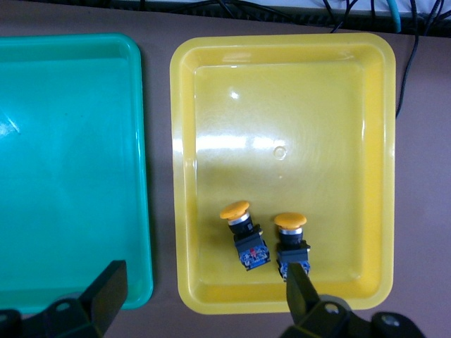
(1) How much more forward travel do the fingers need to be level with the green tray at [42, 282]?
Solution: 18.2cm
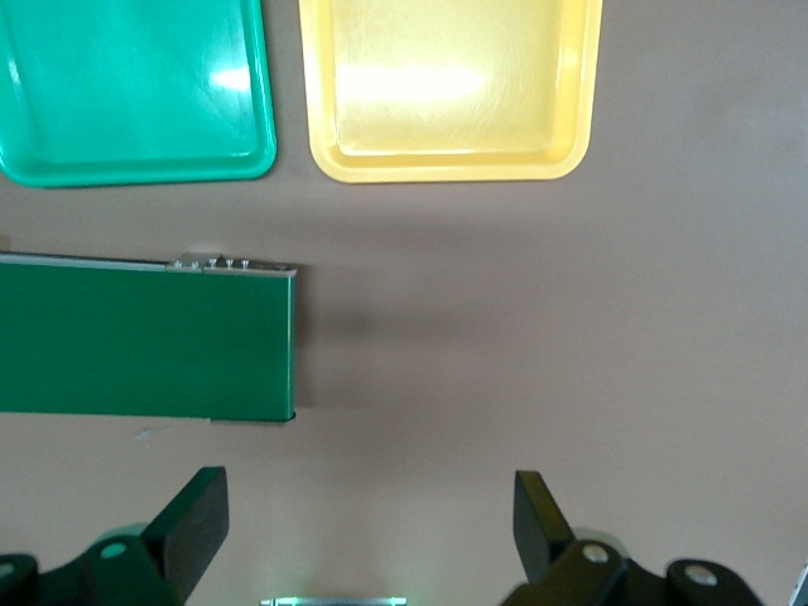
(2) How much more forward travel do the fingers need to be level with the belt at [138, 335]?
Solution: 29.2cm
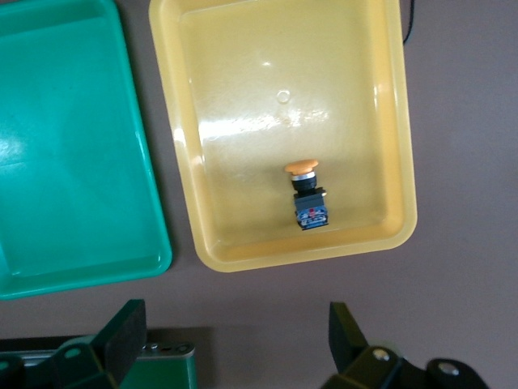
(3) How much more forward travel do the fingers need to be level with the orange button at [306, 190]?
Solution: 20.5cm
